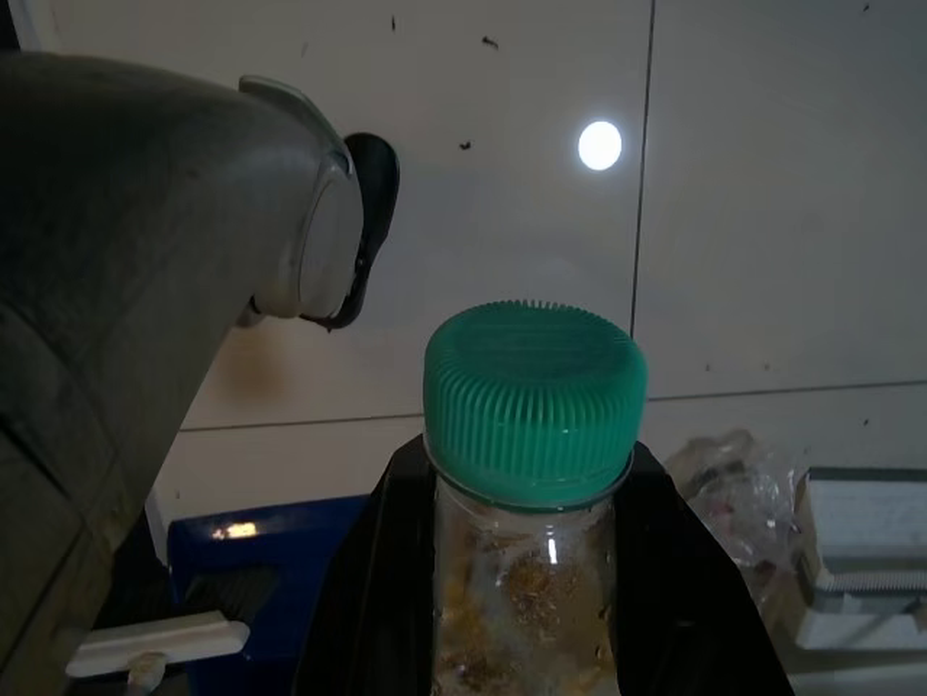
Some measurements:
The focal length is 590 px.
the green ribbed cap seen at (536,387) span across (m): 0.027
the green ribbed cap seen at (536,387) camera depth (m): 0.066
